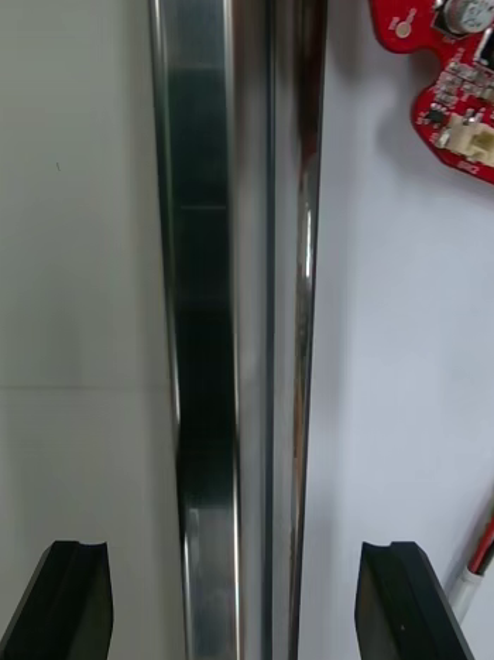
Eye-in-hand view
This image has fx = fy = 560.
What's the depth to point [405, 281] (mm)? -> 114 millimeters
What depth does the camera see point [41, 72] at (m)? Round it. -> 0.10 meters
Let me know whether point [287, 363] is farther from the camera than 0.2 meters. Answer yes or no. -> no
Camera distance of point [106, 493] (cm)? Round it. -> 14 centimeters
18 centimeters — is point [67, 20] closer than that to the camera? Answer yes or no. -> yes
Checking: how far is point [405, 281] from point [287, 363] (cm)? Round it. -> 3 centimeters
